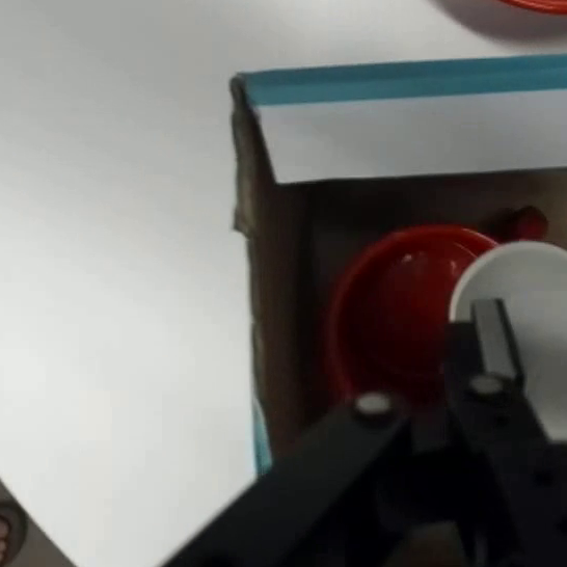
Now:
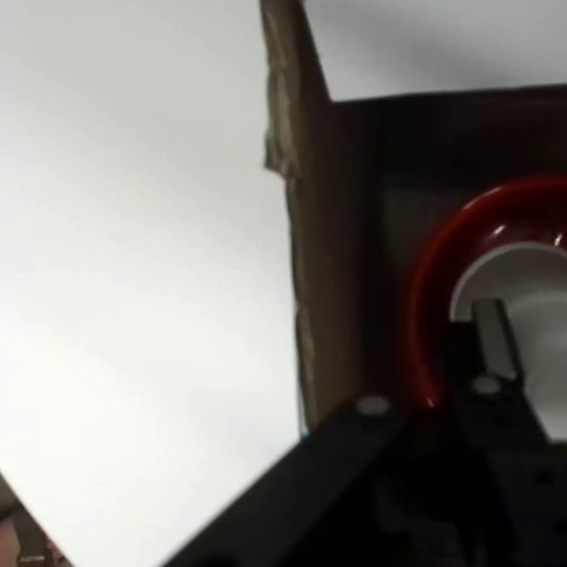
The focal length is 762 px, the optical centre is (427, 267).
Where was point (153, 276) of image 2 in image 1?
[124, 296]
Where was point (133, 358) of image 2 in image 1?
[106, 363]
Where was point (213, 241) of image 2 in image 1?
[175, 267]
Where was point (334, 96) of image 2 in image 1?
[279, 179]
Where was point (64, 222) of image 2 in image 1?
[50, 252]
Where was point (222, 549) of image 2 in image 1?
on the gripper
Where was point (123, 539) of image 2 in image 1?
[95, 515]
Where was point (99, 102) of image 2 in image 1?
[82, 154]
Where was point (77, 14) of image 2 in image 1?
[65, 83]
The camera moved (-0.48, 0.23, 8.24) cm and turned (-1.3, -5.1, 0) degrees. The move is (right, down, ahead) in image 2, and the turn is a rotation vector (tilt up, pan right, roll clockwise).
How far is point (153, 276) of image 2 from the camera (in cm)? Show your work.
Match in image 1: (124, 296)
Lens distortion: small
Corrected for the turn = (124, 296) rotated by (1.3, 5.1, 0) degrees = (200, 278)
Shift in x = 200 - 153 = 47 px
Pixels from centre = 200 - 427 = -227 px
Depth = (focal length * move right - pixels from centre * move ahead) / shift = (762 * (-0.48) - (-227) * 8.24) / 47 = (-365.76 - (-1870.48)) / 47 = 1504.72 / 47 = 32.0 cm
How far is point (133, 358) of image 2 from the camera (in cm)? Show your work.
Match in image 1: (106, 363)
Lens distortion: small
Corrected for the turn = (106, 363) rotated by (1.3, 5.1, 0) degrees = (184, 343)
Shift in x = 184 - 133 = 51 px
Pixels from centre = 184 - 427 = -243 px
Depth = (focal length * move right - pixels from centre * move ahead) / shift = (762 * (-0.48) - (-243) * 8.24) / 51 = (-365.76 - (-2002.32)) / 51 = 1636.56 / 51 = 32.1 cm
